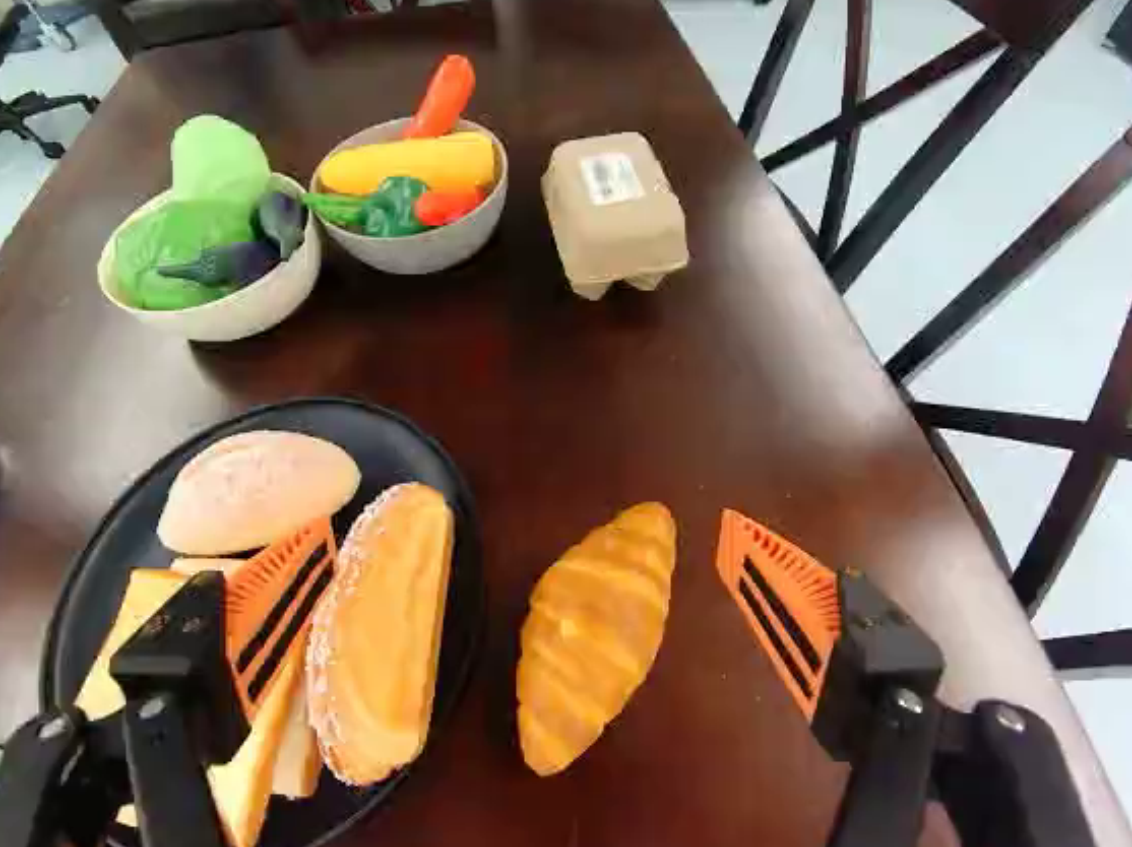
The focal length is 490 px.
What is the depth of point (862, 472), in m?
0.31
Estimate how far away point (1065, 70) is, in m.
1.75
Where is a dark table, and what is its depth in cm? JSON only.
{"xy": [773, 427], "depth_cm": 32.8}
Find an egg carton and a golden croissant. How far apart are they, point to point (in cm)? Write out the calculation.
Egg carton: at (614, 212), depth: about 35.6 cm
Golden croissant: at (594, 636), depth: about 23.0 cm
Offset in the image plane: about 25.5 cm
Depth offset = 35.6 - 23.0 = 12.6 cm
Total distance = sqrt(offset in the image plane^2 + depth offset^2) = sqrt(25.5^2 + 12.6^2) = 28.4 cm
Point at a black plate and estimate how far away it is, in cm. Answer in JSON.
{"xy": [84, 614], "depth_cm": 28.5}
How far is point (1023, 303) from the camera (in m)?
1.20
